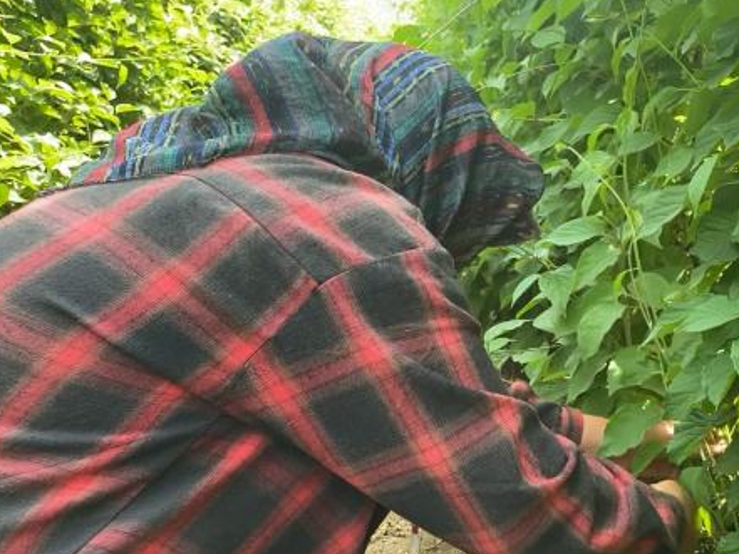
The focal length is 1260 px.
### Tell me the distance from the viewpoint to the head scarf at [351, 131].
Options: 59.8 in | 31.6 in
59.8 in

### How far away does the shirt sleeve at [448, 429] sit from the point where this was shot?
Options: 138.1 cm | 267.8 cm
138.1 cm

